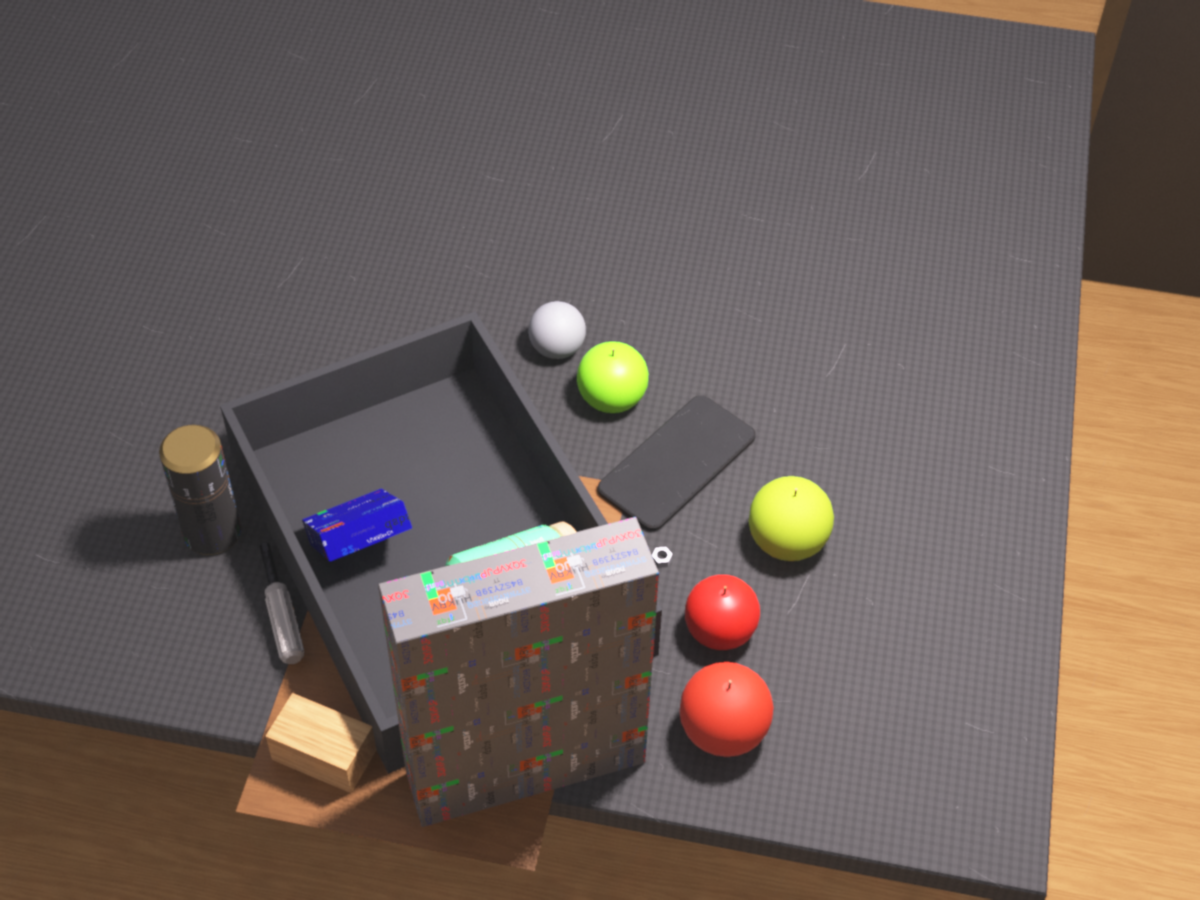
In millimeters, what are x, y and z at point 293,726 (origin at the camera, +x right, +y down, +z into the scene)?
(-256, 231, 1533)

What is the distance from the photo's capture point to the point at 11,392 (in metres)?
1.799

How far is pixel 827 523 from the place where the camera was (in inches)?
65.09

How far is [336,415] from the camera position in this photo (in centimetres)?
177.4

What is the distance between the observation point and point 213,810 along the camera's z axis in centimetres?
219.1

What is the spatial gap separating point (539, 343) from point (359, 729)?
0.456 metres

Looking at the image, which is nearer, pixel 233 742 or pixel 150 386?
pixel 233 742

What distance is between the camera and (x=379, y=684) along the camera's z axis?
1.602 meters

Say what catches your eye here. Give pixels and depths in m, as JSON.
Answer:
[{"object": "block", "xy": [321, 743], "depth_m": 1.523}, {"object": "nut", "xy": [662, 552], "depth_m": 1.690}]

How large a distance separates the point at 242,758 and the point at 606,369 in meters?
0.797

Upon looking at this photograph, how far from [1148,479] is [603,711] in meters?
1.294

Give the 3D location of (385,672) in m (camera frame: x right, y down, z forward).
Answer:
(-0.188, 0.195, 1.610)

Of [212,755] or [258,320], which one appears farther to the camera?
[212,755]

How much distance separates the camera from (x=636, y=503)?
1.718 meters

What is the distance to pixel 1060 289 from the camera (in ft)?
6.239

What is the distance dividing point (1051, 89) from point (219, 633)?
1.123 metres

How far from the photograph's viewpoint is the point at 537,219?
6.404ft

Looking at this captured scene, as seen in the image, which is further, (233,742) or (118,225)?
(118,225)
